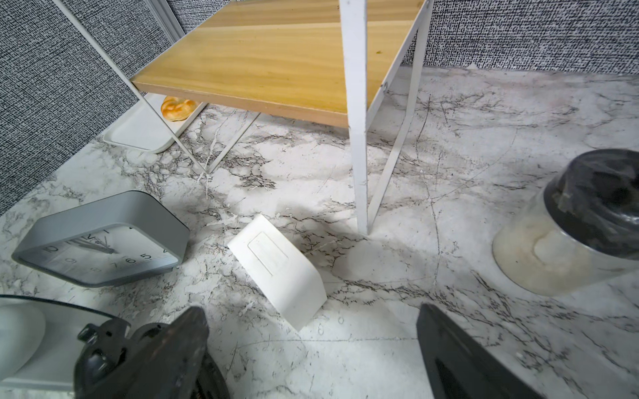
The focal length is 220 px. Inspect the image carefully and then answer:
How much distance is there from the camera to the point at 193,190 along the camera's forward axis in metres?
0.38

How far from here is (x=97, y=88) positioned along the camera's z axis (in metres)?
0.61

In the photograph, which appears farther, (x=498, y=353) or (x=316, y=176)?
(x=316, y=176)

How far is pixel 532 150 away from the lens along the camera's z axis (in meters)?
0.28

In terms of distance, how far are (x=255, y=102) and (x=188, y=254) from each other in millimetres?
236

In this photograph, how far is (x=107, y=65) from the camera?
2.025 ft

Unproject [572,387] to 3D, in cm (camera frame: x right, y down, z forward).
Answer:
(19.8, 13.7, 16.9)

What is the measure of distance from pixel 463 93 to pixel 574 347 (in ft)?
1.06

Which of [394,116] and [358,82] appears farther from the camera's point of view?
[394,116]

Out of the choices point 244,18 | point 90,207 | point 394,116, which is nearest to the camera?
point 90,207

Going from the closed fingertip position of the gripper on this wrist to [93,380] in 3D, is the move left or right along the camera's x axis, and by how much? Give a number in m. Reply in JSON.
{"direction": "left", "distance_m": 0.139}

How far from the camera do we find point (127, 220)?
0.23 meters

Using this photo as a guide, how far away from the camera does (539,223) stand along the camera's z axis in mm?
164

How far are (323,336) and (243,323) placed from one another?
0.09 metres

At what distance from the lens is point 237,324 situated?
0.25m

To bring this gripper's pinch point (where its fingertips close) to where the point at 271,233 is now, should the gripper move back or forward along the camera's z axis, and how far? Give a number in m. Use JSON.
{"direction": "forward", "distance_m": 0.103}

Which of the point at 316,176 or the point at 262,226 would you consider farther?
the point at 316,176

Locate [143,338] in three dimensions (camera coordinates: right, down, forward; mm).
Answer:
(-138, 112, 183)

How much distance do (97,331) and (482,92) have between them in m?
0.52

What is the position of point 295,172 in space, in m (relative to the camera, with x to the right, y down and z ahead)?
(-0.025, -0.032, 0.352)

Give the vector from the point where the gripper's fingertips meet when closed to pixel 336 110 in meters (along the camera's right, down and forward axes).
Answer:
(0.016, -0.103, 0.055)

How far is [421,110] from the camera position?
0.36 metres

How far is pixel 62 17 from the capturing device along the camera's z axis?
20.74 inches

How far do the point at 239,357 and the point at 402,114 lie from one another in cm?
38.3

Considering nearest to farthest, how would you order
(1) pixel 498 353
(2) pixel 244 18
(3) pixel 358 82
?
(3) pixel 358 82, (1) pixel 498 353, (2) pixel 244 18

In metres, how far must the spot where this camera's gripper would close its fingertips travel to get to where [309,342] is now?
0.16

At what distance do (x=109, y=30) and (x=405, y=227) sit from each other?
86.4 centimetres
